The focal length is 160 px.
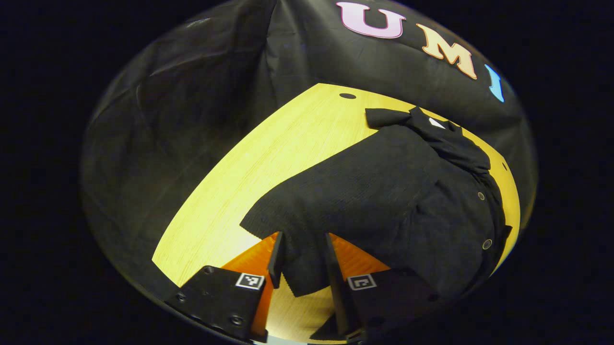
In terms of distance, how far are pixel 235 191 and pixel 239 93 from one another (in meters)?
0.512

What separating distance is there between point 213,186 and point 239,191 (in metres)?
0.053

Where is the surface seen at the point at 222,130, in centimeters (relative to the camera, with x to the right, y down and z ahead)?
(-32.3, -19.1, 49.3)

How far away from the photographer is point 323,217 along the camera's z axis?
6.08 inches

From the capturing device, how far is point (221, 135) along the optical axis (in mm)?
498

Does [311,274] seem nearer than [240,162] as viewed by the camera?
Yes

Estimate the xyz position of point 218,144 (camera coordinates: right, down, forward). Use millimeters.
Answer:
(-338, -127, 504)

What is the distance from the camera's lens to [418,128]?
0.249m

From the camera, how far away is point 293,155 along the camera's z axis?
0.252 meters

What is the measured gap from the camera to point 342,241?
0.366 feet

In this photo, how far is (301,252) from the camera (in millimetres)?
131

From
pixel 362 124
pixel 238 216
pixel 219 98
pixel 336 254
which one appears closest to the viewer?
pixel 336 254

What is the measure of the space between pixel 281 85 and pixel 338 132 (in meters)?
0.592

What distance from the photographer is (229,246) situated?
0.510ft

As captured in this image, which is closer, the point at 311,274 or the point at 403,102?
the point at 311,274

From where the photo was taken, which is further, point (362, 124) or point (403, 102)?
point (403, 102)

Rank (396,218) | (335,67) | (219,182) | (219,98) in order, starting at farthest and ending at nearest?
1. (335,67)
2. (219,98)
3. (219,182)
4. (396,218)

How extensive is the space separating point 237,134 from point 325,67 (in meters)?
0.528

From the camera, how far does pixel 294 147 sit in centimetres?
26.4

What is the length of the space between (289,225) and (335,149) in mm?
168

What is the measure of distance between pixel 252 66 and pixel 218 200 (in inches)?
24.77

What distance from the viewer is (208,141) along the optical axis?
0.451m

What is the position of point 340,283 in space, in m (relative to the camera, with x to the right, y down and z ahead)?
(0.019, 0.069, 0.062)
